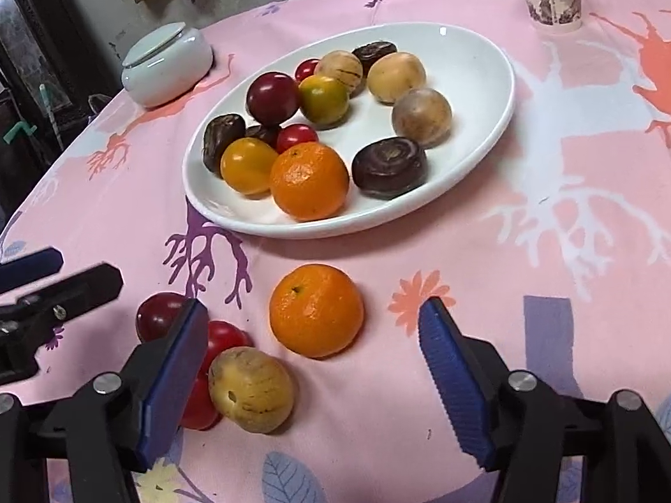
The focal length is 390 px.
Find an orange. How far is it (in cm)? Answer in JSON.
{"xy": [315, 310], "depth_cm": 16.5}
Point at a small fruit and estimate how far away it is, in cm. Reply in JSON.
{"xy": [251, 385], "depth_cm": 14.9}
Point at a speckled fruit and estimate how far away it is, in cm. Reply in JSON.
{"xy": [393, 74], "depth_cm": 27.4}
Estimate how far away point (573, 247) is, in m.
0.162
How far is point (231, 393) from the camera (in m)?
0.147
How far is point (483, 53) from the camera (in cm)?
26.3
